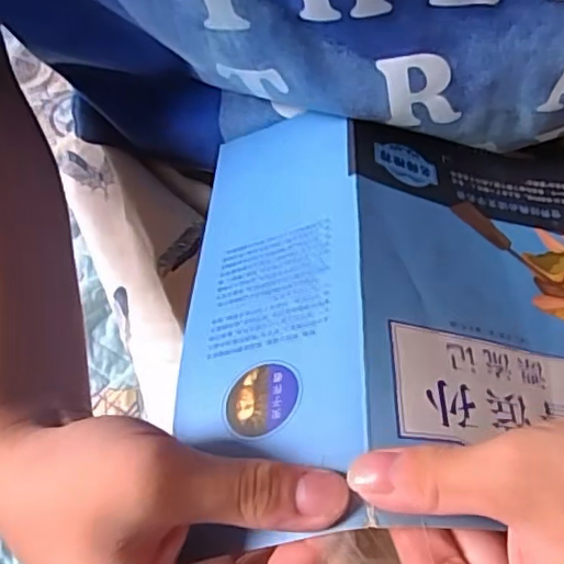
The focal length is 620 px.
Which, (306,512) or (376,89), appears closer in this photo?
(306,512)

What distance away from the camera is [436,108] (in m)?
0.29

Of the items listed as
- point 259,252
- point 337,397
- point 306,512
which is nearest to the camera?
point 306,512

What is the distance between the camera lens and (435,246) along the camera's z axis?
27.7 centimetres

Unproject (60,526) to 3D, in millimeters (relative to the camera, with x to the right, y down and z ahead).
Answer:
(-63, 72, 187)

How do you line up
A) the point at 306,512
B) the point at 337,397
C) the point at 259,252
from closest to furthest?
the point at 306,512 < the point at 337,397 < the point at 259,252

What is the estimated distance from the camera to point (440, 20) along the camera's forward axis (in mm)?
268

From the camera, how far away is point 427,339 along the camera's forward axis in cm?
23.6

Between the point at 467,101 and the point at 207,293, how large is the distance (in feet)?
0.48

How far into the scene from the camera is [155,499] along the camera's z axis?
0.18m

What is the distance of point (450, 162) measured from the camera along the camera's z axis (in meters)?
0.32

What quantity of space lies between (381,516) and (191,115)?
25.0cm

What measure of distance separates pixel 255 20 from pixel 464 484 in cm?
20.2

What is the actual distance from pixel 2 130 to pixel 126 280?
0.11 m

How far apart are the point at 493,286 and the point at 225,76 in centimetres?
15.4

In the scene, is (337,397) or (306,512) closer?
(306,512)

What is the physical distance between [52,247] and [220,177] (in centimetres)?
8.9

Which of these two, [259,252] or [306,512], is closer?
[306,512]

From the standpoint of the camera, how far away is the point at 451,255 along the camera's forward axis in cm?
27.7

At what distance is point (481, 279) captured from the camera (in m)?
0.27

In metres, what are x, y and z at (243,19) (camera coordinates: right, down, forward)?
(-0.011, -0.101, 0.274)

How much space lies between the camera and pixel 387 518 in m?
0.19

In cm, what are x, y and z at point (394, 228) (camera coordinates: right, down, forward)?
(5.1, -2.2, 27.4)
